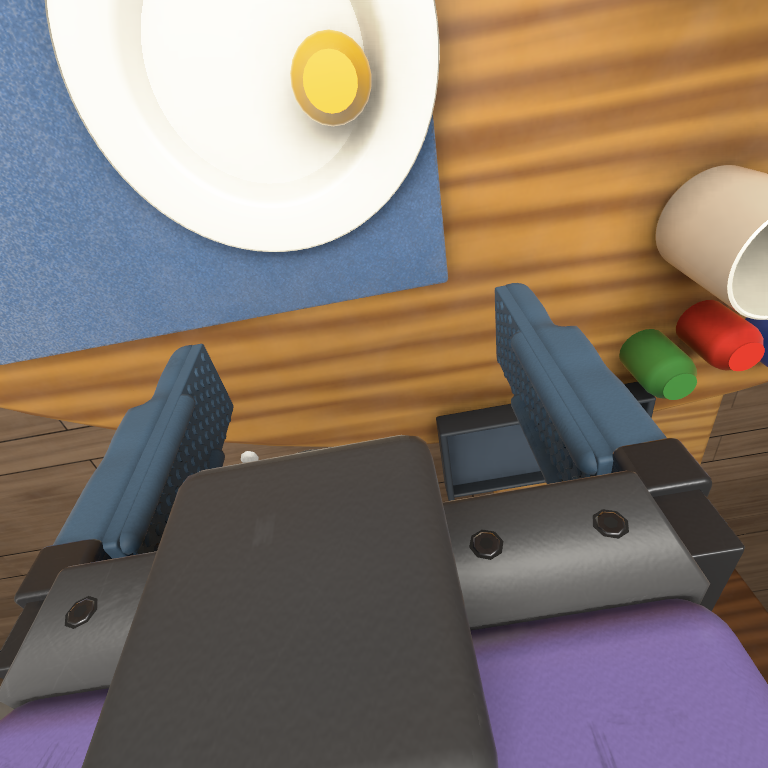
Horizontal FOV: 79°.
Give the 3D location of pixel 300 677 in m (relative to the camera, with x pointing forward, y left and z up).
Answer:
(0.037, 0.007, -0.023)

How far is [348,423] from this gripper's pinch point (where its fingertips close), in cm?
32.4

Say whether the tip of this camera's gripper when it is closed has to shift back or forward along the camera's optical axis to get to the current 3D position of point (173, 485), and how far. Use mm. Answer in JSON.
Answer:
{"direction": "back", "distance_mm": 42}

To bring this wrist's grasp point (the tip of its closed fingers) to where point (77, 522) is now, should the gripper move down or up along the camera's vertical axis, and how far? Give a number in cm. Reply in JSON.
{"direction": "down", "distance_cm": 4.0}

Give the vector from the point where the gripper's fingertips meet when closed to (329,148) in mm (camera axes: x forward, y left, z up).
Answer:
(155, 27, 147)

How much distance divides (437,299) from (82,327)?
295 mm

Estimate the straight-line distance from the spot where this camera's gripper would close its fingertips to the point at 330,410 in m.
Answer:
0.313

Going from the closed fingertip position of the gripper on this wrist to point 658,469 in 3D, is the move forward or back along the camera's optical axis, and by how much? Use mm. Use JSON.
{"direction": "back", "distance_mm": 76}

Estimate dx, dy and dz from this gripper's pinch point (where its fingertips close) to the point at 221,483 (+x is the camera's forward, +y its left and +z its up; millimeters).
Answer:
(-103, 10, -23)

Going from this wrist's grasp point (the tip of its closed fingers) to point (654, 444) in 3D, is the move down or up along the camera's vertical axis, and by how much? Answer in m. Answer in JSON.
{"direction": "down", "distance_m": 0.023}

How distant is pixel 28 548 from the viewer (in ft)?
5.769

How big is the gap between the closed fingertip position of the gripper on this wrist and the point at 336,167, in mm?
209

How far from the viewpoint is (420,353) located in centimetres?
43.3

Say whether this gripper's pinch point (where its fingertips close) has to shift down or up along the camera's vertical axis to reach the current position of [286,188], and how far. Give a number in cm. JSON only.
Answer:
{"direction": "up", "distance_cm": 12.4}

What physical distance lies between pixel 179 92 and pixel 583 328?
1.195 ft

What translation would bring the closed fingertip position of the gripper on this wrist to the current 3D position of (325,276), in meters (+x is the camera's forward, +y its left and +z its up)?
(0.213, 0.037, 0.074)

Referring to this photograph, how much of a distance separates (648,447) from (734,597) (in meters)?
1.191

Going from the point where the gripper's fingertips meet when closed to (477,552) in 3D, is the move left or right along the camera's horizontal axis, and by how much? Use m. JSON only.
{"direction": "right", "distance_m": 0.023}

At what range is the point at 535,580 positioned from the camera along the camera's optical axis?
62 mm

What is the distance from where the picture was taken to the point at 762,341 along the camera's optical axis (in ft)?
1.255
